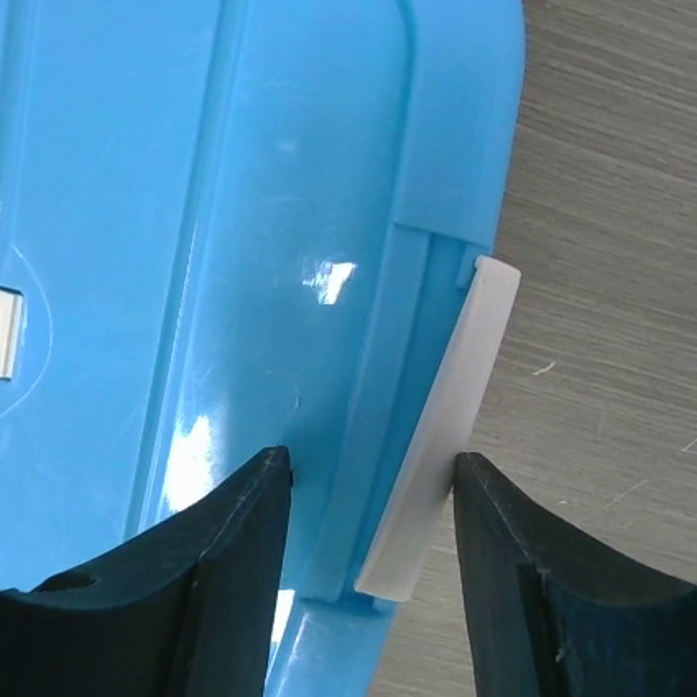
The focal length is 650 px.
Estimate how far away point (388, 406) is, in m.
0.143
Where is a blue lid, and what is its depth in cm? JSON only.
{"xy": [232, 189], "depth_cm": 13.8}
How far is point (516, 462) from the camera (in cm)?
33.7
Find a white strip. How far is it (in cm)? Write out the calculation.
Pixel: (393, 564)
Opposite edges: (380, 597), (506, 265)
Apparent size = sqrt((506 - 380)^2 + (597 - 265)^2) = 355 px
Actual size: about 8.1 cm
Distance from the camera = focal length * actual size / apparent size = 650 * 8.1 / 355 = 14.8 cm
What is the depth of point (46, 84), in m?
0.132
